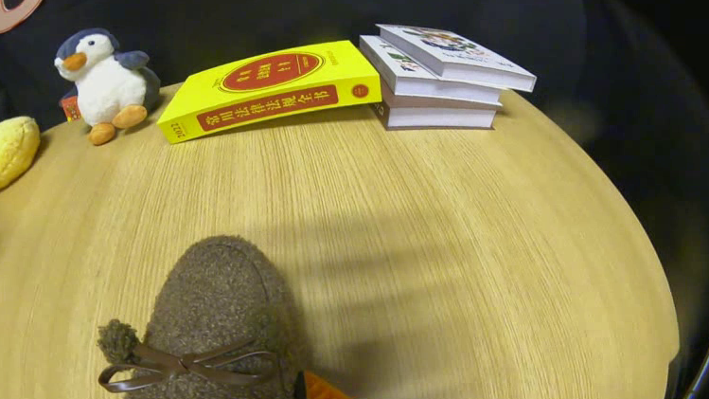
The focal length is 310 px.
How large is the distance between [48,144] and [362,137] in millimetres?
606

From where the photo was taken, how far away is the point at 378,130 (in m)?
0.341

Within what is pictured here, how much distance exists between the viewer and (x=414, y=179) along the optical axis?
282mm

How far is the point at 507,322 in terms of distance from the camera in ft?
0.601

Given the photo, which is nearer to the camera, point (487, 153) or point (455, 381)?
point (455, 381)

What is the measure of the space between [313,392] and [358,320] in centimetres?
7.9

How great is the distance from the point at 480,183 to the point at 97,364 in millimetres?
377

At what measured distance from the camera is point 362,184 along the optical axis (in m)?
0.274

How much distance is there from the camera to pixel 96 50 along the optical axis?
0.279 m

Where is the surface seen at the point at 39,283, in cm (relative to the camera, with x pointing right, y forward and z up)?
(-31.3, 18.0, -8.1)

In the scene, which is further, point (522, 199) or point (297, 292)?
point (522, 199)

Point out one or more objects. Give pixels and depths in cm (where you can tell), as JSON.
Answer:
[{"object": "yellow round plush", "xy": [2, 154]}, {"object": "wooden table", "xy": [429, 259], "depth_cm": 22.0}, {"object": "penguin toy", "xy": [104, 85], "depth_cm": 31.2}, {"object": "yellow book", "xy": [272, 91], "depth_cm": 31.3}, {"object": "thin brown bow", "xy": [186, 367], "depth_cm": 8.9}, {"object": "brown fuzzy shoe", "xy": [215, 324]}]

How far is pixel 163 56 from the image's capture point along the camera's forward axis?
0.503 m

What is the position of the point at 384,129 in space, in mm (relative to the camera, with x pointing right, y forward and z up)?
(36, 344, 91)

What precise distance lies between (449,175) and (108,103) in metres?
0.452

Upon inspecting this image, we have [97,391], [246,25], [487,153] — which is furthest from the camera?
[246,25]

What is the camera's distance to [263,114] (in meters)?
0.329

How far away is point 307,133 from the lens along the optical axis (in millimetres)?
330
